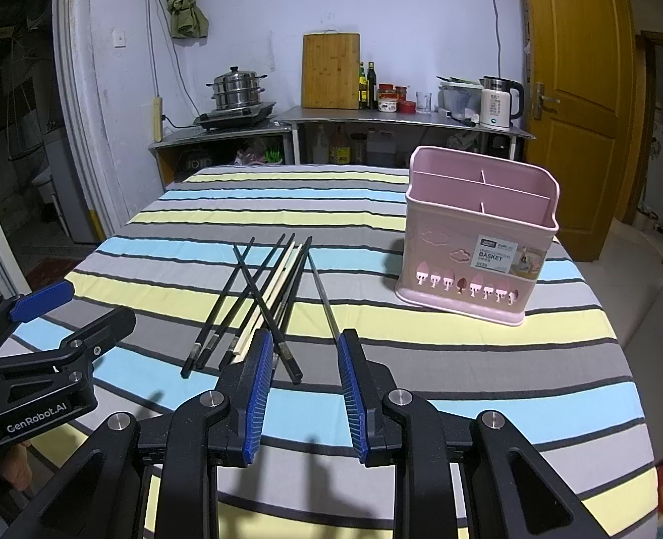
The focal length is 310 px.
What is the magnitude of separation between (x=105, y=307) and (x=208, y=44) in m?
1.781

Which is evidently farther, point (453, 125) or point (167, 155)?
point (167, 155)

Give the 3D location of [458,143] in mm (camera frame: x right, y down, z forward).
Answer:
(688, -657, 1453)

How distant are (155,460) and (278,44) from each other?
6.094ft

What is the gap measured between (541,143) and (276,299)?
1547 millimetres

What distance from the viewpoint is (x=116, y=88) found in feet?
3.121

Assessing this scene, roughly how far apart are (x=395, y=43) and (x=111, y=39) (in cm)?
141.7

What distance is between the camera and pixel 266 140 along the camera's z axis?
1.331 m

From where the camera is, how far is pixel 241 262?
0.374 metres

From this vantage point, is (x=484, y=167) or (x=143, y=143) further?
(x=143, y=143)

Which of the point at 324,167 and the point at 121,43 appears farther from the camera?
the point at 121,43

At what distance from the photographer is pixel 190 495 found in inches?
1.78

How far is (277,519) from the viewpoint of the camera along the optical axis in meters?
0.148

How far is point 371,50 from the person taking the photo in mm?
1355

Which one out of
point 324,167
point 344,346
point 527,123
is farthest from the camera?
point 527,123

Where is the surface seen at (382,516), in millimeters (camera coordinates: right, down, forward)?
(36, 156, 149)

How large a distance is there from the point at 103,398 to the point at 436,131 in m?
1.712

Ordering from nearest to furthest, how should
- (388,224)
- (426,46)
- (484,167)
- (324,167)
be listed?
(484,167)
(388,224)
(324,167)
(426,46)

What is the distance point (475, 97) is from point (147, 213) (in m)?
1.473

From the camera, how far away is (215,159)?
1.459 meters

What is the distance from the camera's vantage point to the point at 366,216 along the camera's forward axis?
1.541ft

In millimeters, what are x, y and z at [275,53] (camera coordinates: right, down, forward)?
(-282, -1199, 1402)

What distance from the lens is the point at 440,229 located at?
0.863ft
